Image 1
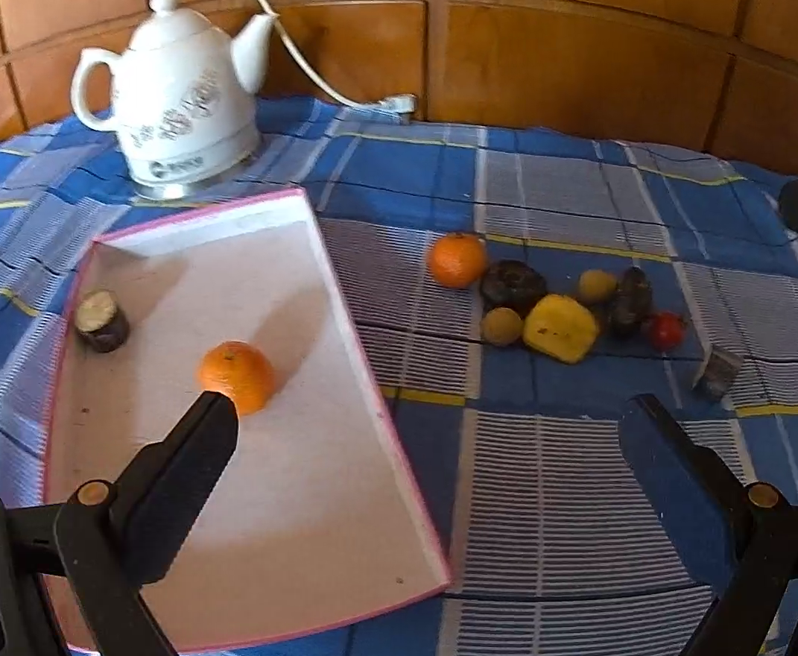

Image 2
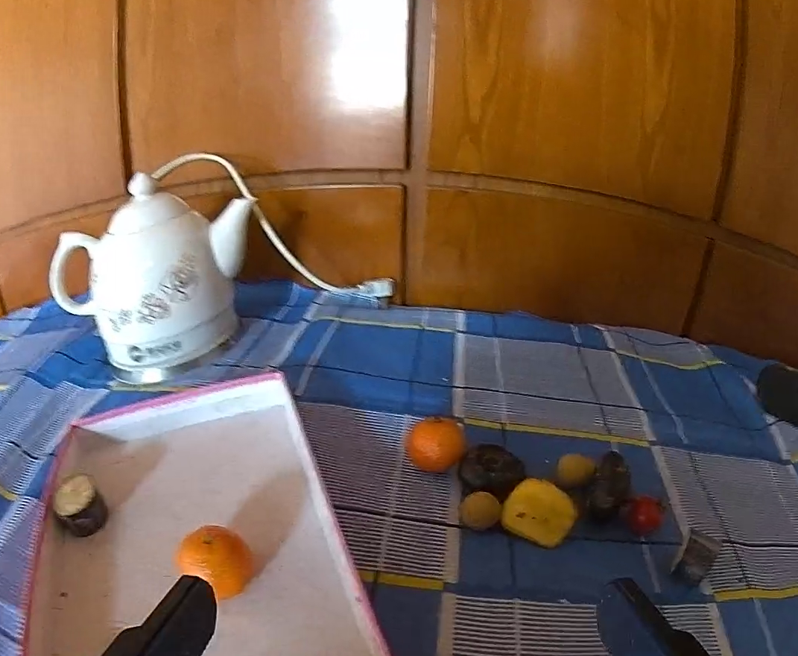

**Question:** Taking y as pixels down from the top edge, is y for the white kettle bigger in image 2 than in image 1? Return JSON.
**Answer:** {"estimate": "yes"}

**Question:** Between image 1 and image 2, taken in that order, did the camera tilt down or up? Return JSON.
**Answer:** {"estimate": "up"}

